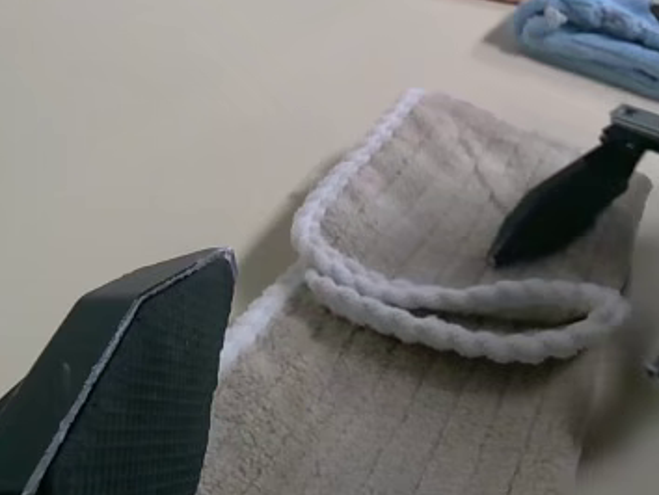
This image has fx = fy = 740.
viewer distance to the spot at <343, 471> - 199 mm
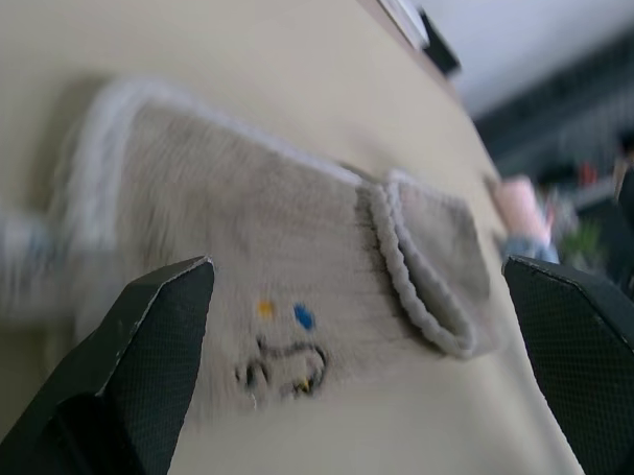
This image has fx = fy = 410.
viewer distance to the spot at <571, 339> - 73 mm
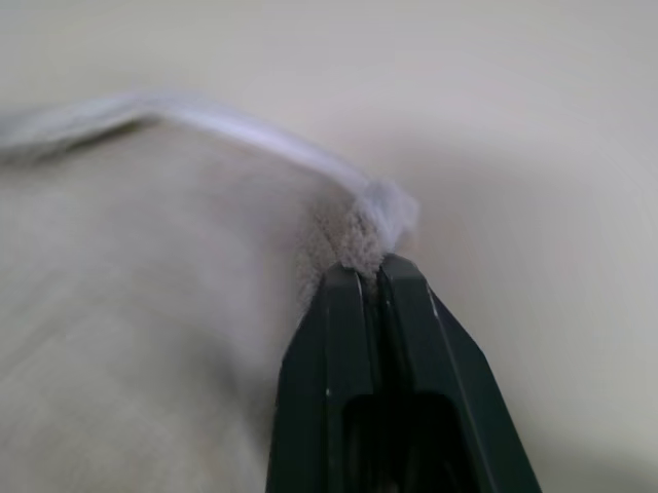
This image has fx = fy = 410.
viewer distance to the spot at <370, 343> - 67 mm
